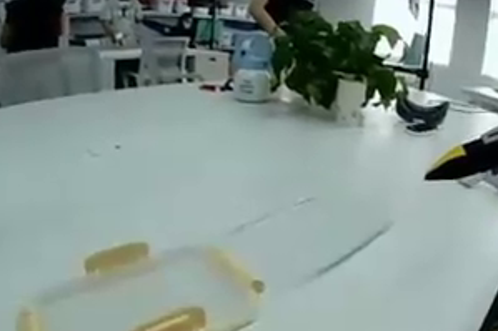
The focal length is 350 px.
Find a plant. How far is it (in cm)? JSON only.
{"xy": [315, 52], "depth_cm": 83.5}
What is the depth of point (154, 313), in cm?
25.3
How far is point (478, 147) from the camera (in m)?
0.300
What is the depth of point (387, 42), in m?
0.881
